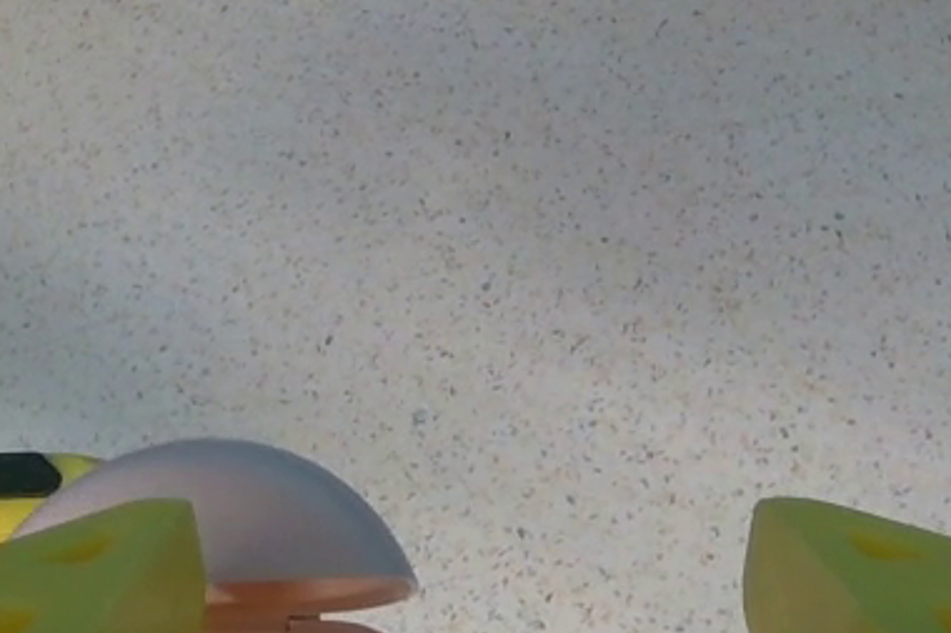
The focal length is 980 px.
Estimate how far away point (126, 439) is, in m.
0.507
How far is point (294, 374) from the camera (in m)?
0.498
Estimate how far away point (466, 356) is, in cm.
47.8
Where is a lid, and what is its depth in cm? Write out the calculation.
Position in the image: (294, 546)
Edge pixels: (209, 578), (260, 445)
Span in the image = sqrt((260 - 209)^2 + (578 - 445)^2) = 142 px
Real span: about 1.5 cm
Distance from the camera = focal length * real span / span in the image = 980 * 1.5 / 142 = 10.4 cm
